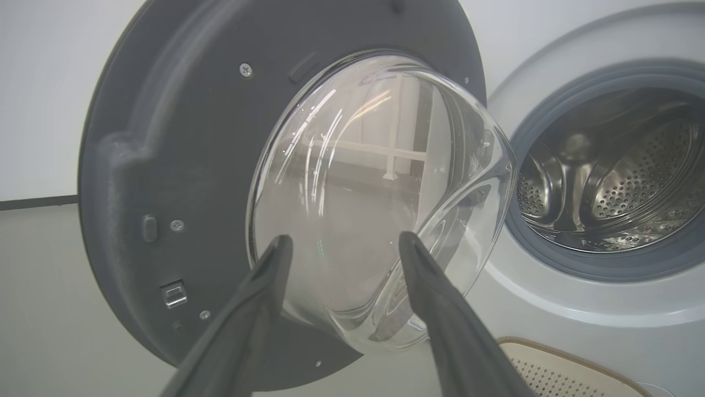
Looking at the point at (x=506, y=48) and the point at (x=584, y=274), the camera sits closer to the point at (x=506, y=48).
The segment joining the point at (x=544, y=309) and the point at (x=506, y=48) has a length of 46.8 cm.
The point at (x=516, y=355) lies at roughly 55.5 cm from the camera.
